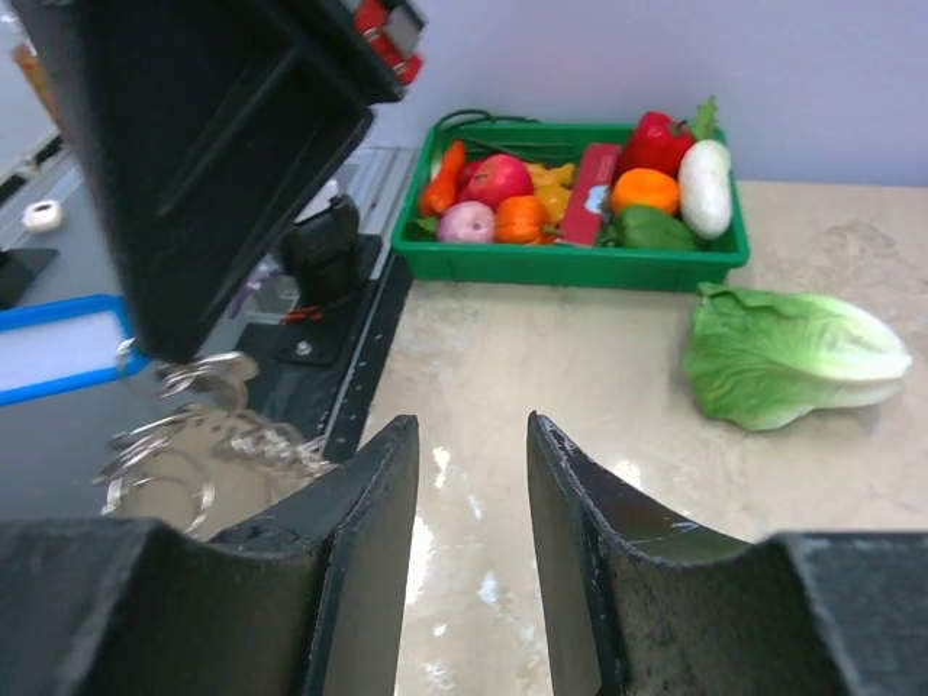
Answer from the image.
If the gripper's fingertips are the origin and the axes are the camera's (x forward, y left, z up), what are the green lettuce leaf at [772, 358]'s coordinates in centimeters? Answer: (32.1, -24.7, 1.6)
Output the position of the blue plastic key tag minus the position of the fingertips, along camera axes x forward, y left, z up, in centimeters. Answer: (-1.9, 9.5, 2.0)
